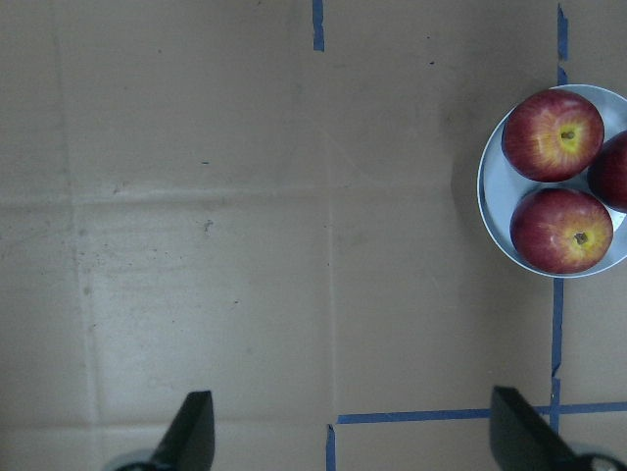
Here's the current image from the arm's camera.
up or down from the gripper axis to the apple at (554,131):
Up.
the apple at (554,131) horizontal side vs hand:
Right.
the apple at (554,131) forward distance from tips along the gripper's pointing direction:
8.7 inches.
